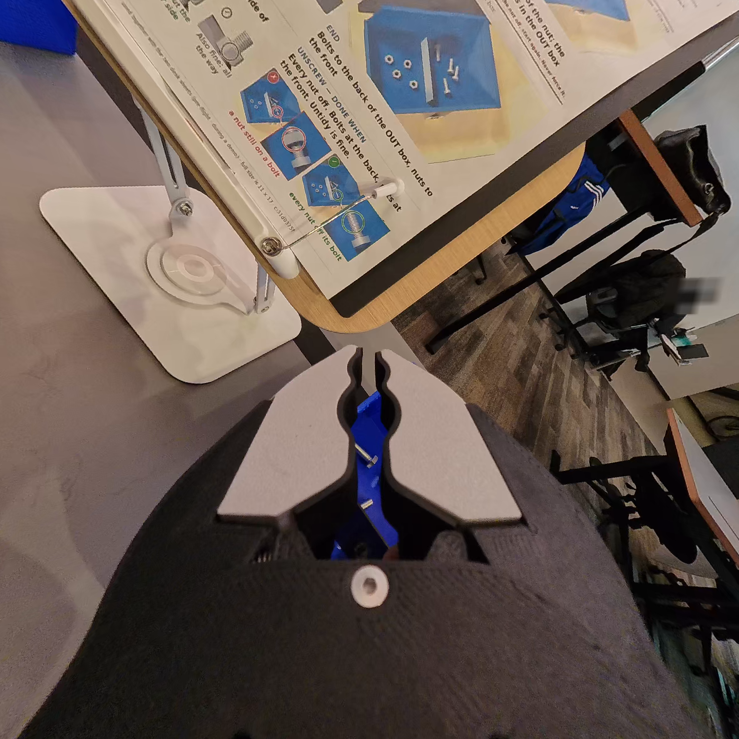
<question>Estimate depth: the spot at pixel (209, 471). Tell me briefly.</question>
<answer>The depth is 7.3cm.</answer>
<question>i need the depth for the spot at pixel (250, 338)
Tell me briefly.</question>
<answer>Roughly 34.8cm.</answer>
<question>Does the spot at pixel (385, 510) lie farther from the camera than the spot at pixel (321, 307)? Reply YES or NO.</question>
<answer>NO.</answer>
<question>Camera distance of the spot at pixel (52, 198)? Tell me briefly.</question>
<answer>Its depth is about 28.3cm.</answer>
